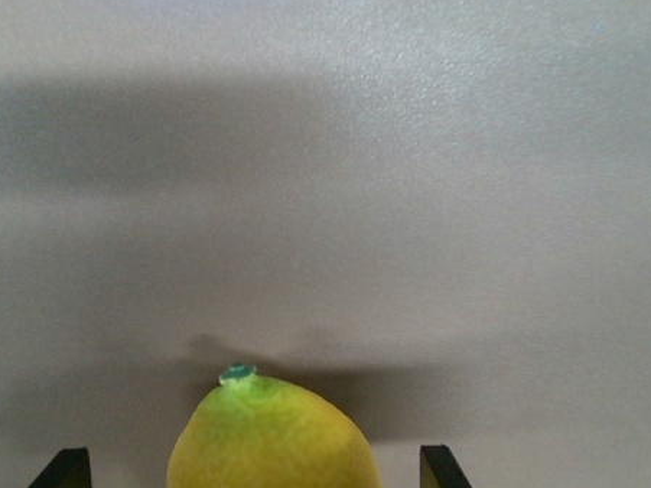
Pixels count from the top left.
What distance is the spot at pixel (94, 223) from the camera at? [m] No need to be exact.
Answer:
approximately 0.16 meters
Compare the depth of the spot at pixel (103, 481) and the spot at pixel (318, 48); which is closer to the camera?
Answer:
the spot at pixel (318, 48)
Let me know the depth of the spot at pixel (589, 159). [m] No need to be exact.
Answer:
approximately 0.16 meters
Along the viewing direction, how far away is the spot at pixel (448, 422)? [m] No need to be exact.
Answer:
approximately 0.18 meters
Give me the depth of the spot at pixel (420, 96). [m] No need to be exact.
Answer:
approximately 0.15 meters
